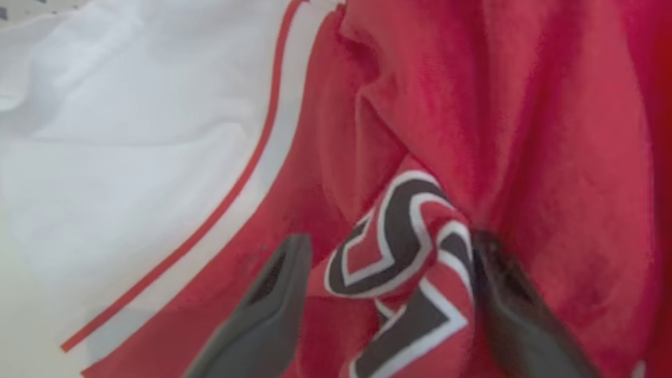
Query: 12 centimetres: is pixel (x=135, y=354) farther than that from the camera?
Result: Yes
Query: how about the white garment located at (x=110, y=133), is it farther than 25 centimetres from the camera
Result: No
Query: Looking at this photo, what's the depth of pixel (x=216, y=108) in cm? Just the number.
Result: 18.7
